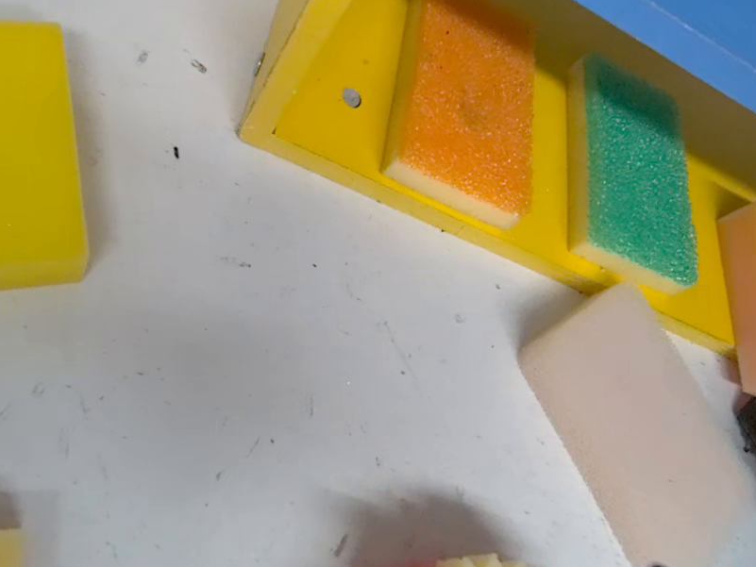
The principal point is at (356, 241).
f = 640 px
Assuming the axes x right, y down, z forward, what is the location of the green sponge in cm relative to the camera?
14.6, -3.9, 34.2

